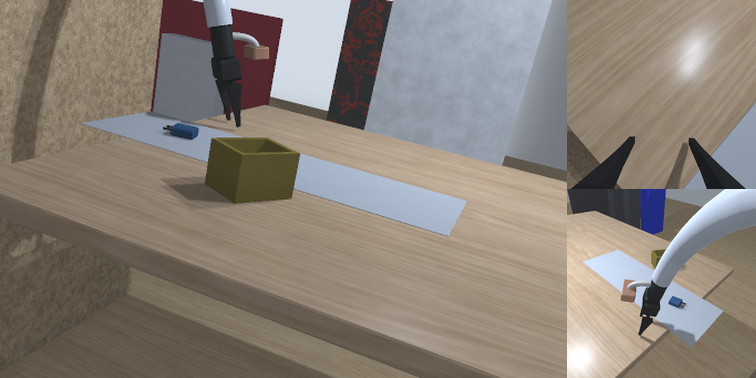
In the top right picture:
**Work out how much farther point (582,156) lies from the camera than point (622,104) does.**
43.6 centimetres behind.

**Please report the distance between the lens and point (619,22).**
16.2 centimetres, roughly.

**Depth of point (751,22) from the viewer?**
It's roughly 17.4 centimetres from the lens.

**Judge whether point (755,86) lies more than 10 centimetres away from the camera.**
yes

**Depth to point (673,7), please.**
It's roughly 17.2 centimetres from the lens.

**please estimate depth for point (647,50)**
Looks like 15.6 centimetres.

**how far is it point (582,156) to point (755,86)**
Estimated: 78.2 centimetres.

